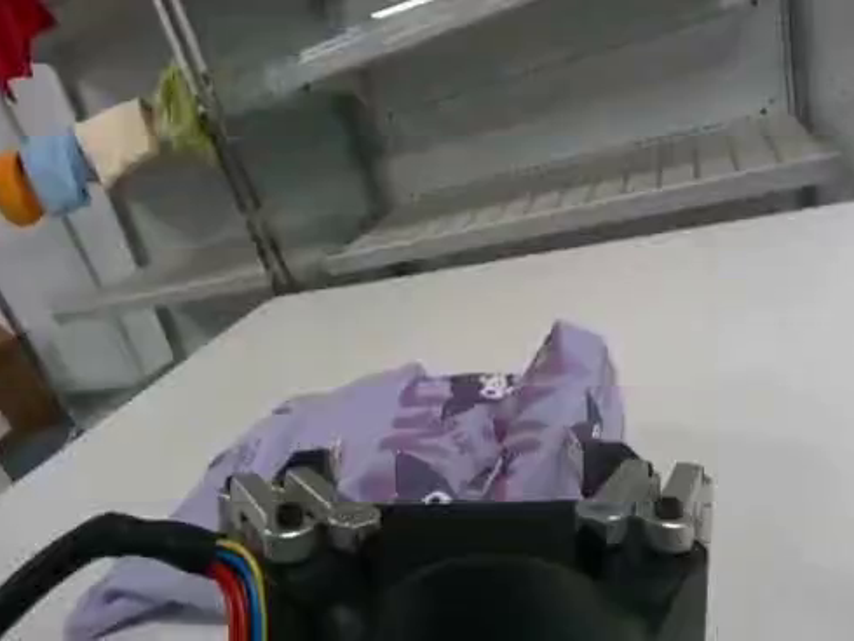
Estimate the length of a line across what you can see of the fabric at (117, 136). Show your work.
Actual size ≈ 14.1 cm
Opposite edges: (105, 110), (133, 168)
Size in pixels = √((133 − 105)² + (168 − 110)²) = 64 px
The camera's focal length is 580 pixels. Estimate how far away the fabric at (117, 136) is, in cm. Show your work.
Depth = focal length × actual size / size in pixels = 580 × 14.1 / 64 = 127.8 cm
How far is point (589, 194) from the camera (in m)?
1.04
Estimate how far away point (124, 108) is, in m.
1.25
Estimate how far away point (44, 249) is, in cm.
214.3
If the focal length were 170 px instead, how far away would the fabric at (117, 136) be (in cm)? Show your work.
Depth = focal length × actual size / size in pixels = 170 × 14.1 / 64 = 37.5 cm
